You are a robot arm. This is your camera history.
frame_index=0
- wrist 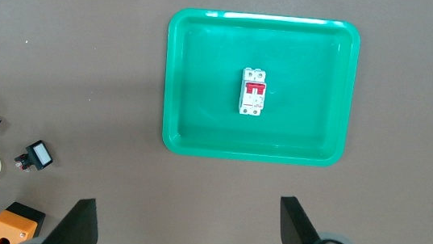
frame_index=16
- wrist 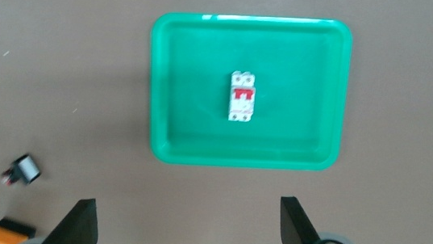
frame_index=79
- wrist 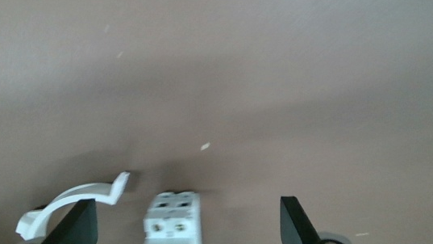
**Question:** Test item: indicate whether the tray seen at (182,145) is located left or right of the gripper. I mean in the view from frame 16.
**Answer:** left

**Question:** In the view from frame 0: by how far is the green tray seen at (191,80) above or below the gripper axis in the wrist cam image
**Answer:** up: 2.7 cm

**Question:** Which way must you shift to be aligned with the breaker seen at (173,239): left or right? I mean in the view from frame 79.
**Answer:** left

